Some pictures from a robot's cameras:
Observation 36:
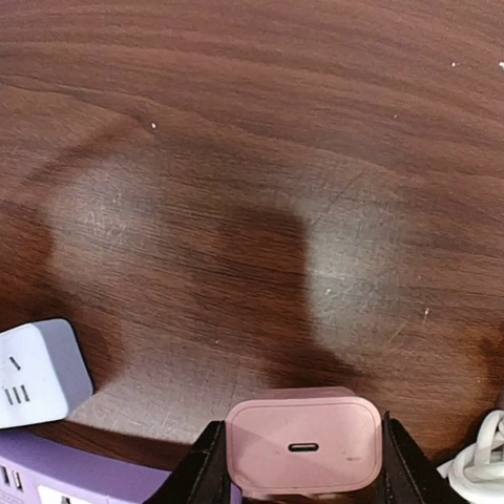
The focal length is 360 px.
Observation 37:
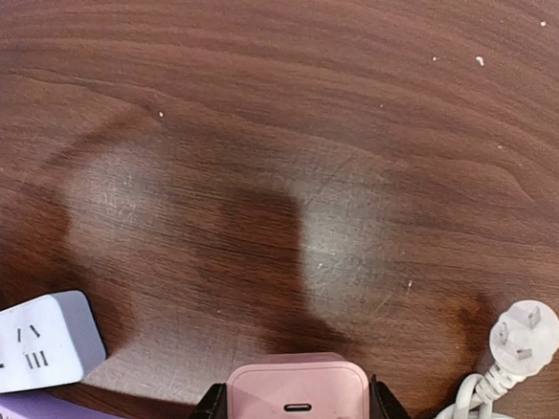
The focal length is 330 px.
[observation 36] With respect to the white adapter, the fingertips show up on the right side of the frame.
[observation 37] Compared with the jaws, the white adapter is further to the left in the image.
